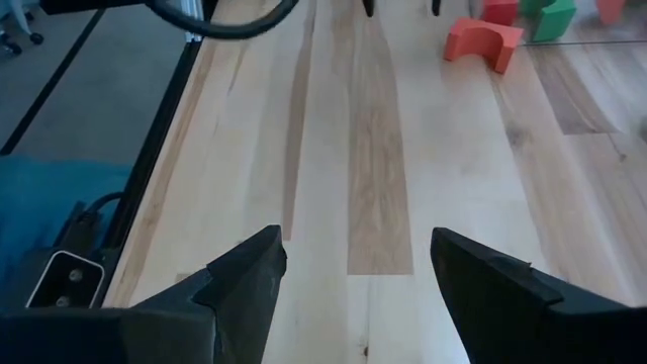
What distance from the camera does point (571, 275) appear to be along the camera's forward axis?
21.3 cm

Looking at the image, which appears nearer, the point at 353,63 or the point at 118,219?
the point at 118,219

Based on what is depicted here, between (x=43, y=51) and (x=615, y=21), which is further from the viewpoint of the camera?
(x=43, y=51)

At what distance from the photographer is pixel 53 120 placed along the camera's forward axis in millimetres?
1696

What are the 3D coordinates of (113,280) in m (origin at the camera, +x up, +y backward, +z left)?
(-0.076, -0.254, 0.168)

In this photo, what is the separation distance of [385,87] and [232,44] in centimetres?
20.1

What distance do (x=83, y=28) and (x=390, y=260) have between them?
2769 millimetres

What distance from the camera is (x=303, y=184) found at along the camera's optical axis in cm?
27.8

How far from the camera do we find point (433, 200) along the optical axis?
254mm

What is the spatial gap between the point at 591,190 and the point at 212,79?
36.9 centimetres

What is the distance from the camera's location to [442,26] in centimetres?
36.1

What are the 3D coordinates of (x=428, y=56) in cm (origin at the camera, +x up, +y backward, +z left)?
(13.1, -34.0, -10.2)

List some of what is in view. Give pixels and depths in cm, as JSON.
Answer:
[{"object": "orange arch", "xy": [483, 42], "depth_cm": 31.8}]

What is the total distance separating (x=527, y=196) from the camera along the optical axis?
0.246 metres

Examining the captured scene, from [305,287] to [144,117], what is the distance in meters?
1.687

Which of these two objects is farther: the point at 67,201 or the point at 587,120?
the point at 67,201

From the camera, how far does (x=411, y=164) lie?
274 mm

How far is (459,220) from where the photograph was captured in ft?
0.797
